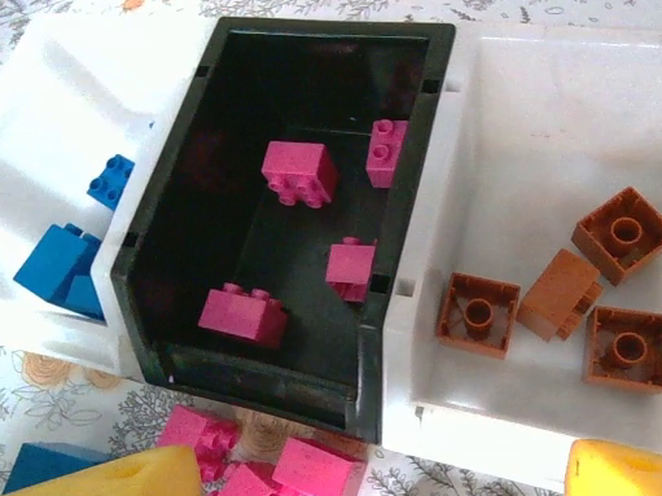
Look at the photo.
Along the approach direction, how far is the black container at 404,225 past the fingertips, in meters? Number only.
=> 0.113
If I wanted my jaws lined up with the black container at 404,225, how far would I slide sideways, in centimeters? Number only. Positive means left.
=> -1.0
